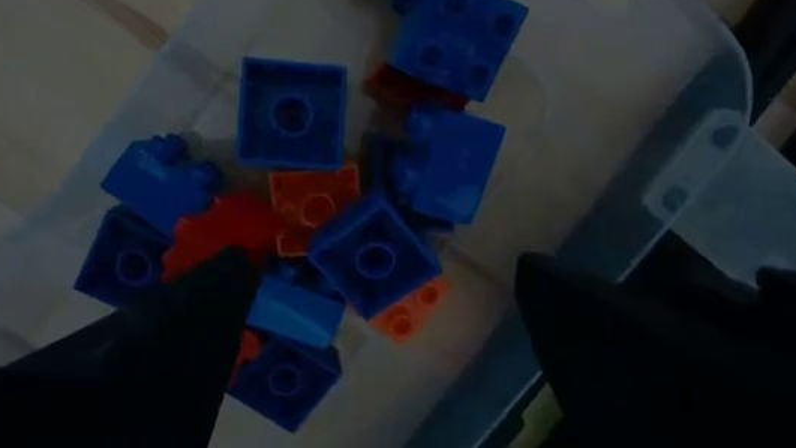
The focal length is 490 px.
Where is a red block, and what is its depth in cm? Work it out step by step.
Pixel: (240, 224)
Opposite edges: (173, 242), (280, 223)
Apparent span = sqrt((280 - 173)**2 + (242 - 223)**2) = 109 px
Real span ~ 3.5 cm
Depth = focal length * real span / apparent span = 490 * 3.5 / 109 = 15.7 cm
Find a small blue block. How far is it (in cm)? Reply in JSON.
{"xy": [120, 273], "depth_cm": 17.4}
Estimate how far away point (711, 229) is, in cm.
20.4
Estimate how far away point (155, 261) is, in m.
0.175
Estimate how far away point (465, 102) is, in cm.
17.2
